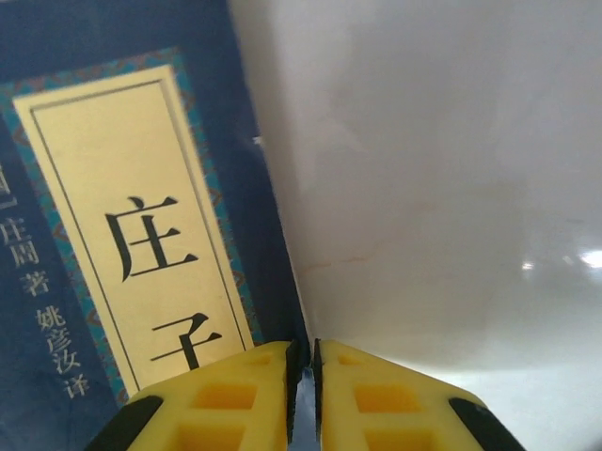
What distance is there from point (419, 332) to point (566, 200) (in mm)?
42

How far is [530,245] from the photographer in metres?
0.074

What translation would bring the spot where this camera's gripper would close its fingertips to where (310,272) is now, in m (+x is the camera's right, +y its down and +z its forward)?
(0.001, -0.022, -0.003)

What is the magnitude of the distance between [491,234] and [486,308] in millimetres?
18

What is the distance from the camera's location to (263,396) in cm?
6.4

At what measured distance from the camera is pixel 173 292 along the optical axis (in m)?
0.085

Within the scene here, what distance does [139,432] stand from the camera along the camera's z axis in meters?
0.054

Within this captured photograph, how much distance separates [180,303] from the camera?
3.37 inches

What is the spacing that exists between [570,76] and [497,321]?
0.051 m

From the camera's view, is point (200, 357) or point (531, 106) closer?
point (531, 106)

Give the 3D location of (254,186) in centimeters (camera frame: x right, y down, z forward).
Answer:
(-1.0, -0.9, 8.1)

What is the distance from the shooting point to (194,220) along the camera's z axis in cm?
8.1

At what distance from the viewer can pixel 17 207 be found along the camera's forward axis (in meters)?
0.075

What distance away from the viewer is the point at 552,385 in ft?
0.274

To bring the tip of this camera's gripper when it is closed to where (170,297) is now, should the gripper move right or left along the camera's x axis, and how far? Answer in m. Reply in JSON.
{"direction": "left", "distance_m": 0.031}

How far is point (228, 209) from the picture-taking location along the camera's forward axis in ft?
0.268

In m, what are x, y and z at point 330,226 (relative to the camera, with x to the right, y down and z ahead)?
(0.007, 0.000, 0.085)

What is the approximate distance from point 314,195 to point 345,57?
0.094 ft

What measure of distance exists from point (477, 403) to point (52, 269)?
0.088 metres

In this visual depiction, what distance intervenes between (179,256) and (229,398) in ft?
0.106

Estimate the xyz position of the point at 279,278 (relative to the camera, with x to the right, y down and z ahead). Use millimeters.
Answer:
(-5, 12, 87)

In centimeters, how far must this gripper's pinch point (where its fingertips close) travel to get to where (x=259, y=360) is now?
2.0
